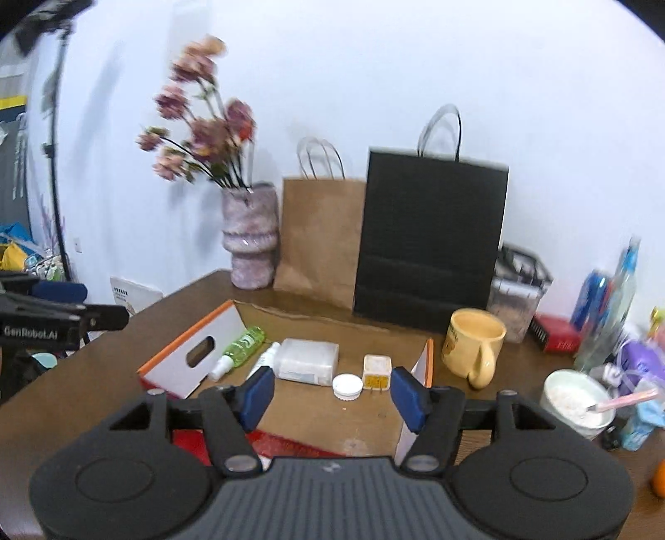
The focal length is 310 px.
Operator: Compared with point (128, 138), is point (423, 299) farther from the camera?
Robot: Nope
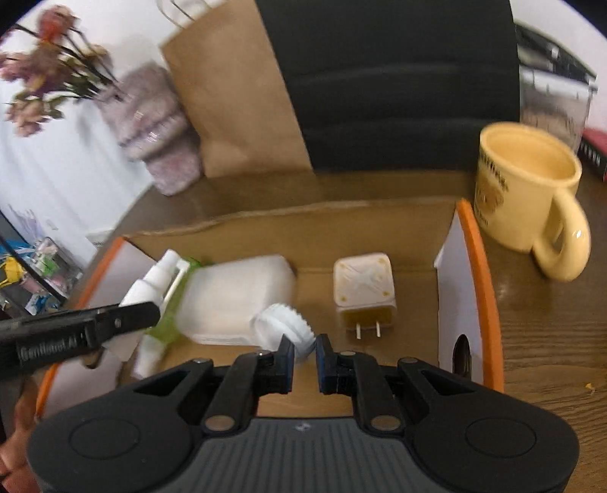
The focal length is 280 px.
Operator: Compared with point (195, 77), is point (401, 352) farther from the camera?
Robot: Nope
